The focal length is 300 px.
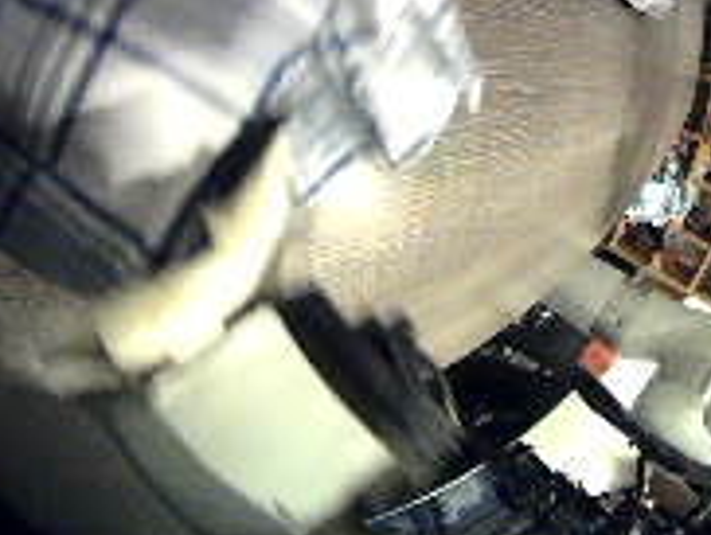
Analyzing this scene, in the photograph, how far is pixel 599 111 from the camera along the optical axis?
0.407 ft

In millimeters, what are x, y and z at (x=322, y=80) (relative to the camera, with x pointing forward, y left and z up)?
(60, 9, 43)

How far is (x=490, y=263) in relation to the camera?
0.500 feet

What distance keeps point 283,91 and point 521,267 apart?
17.4 centimetres

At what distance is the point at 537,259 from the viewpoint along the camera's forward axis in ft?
0.606

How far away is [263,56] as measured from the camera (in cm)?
5.1

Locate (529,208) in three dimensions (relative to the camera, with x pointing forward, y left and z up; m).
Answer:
(0.140, -0.089, 0.023)

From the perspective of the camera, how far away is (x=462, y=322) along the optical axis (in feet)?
0.596

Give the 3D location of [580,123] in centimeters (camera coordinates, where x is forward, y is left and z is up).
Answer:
(12.0, -12.2, 6.4)

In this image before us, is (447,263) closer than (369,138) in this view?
No

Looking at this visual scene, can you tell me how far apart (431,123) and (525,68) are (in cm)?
4.9

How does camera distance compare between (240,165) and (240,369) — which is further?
(240,369)

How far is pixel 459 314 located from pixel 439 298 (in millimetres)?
31

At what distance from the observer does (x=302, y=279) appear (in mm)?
101

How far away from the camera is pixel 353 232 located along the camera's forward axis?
3.79 inches

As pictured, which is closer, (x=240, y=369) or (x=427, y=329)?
(x=240, y=369)

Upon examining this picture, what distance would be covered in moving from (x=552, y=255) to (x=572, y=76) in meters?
0.136

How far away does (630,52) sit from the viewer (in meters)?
0.109

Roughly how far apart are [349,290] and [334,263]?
0.66 inches

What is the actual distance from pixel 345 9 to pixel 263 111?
32mm

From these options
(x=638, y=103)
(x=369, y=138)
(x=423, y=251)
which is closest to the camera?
(x=369, y=138)

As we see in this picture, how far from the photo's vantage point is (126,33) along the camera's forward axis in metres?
0.038

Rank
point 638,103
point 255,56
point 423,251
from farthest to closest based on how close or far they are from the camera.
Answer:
point 638,103 → point 423,251 → point 255,56
